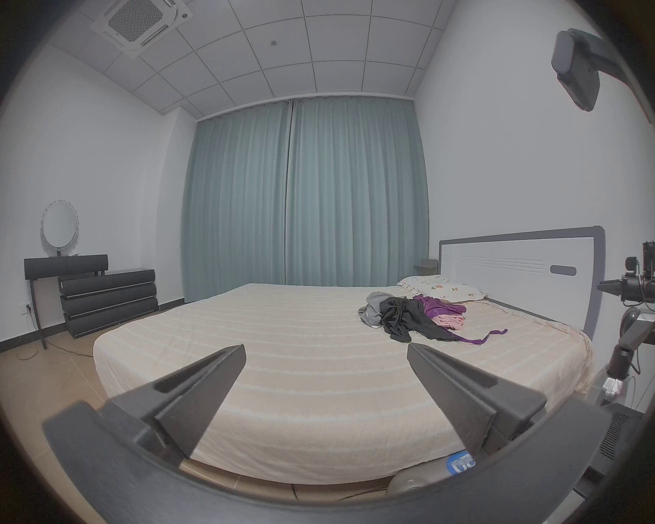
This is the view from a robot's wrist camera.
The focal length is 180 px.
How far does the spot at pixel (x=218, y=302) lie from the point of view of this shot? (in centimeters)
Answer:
Close to 102.7 cm.
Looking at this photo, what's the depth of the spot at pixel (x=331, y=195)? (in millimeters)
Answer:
1938 mm or so.
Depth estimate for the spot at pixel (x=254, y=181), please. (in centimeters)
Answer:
I'd estimate 198.2 cm.
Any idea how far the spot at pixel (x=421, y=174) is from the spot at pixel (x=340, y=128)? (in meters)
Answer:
Roughly 1.157 m in a straight line.
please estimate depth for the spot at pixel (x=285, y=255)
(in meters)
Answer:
The depth is 2.007 m.
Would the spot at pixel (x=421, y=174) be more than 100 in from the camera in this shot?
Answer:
no
